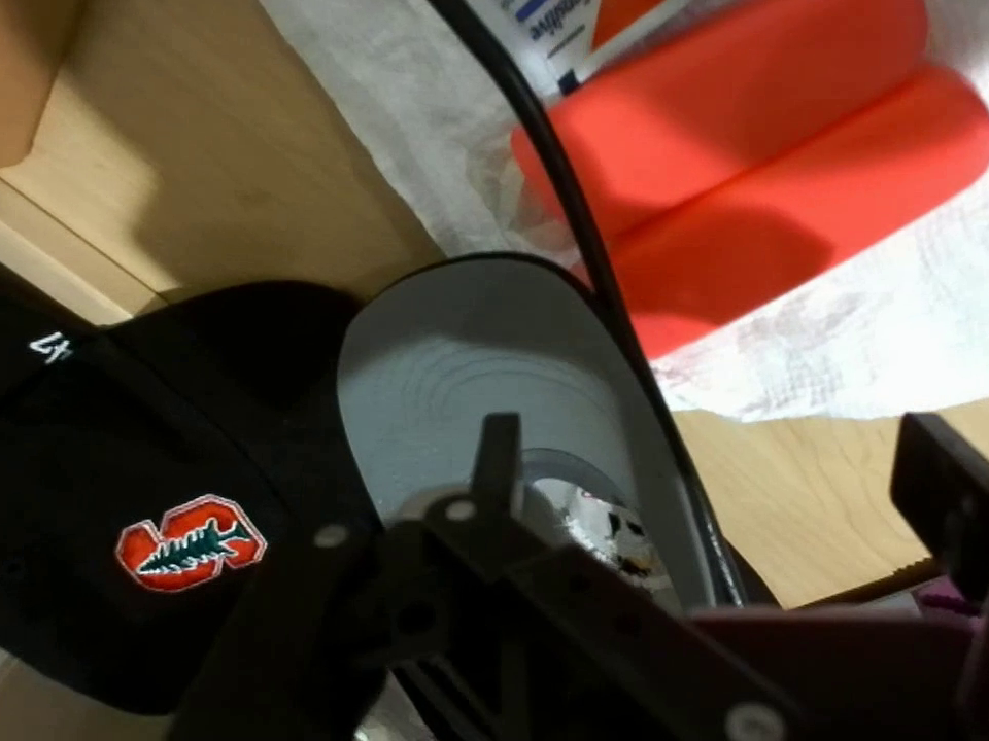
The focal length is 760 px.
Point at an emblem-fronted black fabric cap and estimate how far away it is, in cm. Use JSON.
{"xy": [126, 451], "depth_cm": 28.1}
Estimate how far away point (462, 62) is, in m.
0.21
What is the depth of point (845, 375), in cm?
24.6
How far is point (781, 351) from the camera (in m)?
0.25
